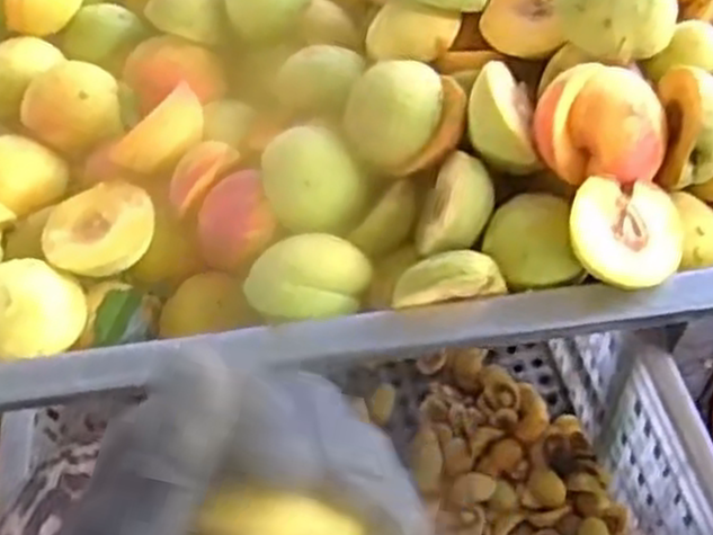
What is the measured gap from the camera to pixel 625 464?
0.747m

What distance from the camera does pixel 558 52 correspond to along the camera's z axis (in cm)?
48.7

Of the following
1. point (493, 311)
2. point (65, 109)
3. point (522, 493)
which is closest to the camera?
point (493, 311)

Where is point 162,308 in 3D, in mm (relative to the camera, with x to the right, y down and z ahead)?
(-108, 23, 515)

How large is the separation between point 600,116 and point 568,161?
0.091 feet

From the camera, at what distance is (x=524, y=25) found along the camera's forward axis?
1.658 ft

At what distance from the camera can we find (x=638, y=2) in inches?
18.02

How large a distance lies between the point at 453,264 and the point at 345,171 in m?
0.093

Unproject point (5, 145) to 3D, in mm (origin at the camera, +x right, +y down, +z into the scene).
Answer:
(-208, -72, 556)

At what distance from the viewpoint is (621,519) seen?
79.7cm

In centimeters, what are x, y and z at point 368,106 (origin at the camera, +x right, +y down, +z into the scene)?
(0.7, -8.6, 48.6)

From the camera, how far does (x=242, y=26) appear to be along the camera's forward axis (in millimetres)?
574

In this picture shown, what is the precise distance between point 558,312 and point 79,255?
0.258 metres

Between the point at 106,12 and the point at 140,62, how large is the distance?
5.8cm

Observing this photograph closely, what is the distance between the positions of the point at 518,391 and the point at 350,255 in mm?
468

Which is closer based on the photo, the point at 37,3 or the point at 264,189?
the point at 264,189

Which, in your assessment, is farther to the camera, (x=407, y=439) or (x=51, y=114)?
(x=407, y=439)

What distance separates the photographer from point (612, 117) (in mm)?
438

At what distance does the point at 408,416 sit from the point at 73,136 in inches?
18.24

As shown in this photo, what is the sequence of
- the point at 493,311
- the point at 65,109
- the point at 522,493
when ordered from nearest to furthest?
the point at 493,311 < the point at 65,109 < the point at 522,493

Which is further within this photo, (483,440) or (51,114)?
(483,440)

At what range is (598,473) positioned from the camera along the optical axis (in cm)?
82.5

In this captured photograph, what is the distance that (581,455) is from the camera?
2.783 feet
